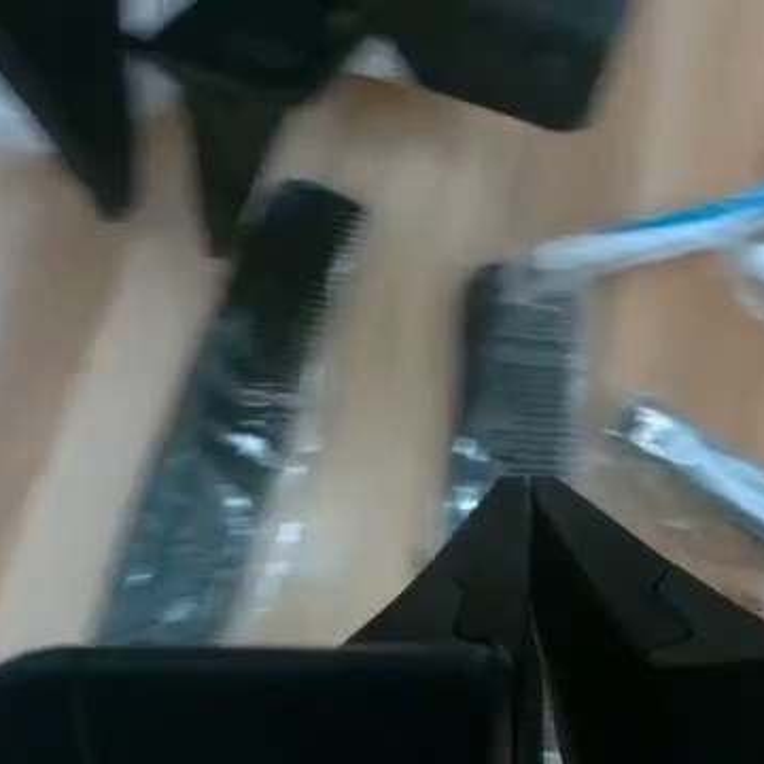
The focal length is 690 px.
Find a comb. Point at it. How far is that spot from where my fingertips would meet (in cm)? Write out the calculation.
Where the fingertips would meet: pixel (537, 509), depth ≈ 11.0 cm
Comb: pixel (226, 448), depth ≈ 16.4 cm
Forward = object depth - fingertip depth = 16.4 - 11.0 = 5.4 cm
Right of the fingertips ≈ -6.9 cm
Down from the fingertips ≈ -0.5 cm
Straight-line distance = sqrt(forward^2 + right^2 + down^2) = sqrt(5.4^2 + (-6.9)^2 + (-0.5)^2) = 8.8 cm
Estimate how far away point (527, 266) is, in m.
0.180
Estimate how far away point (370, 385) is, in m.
0.170
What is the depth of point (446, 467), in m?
0.165
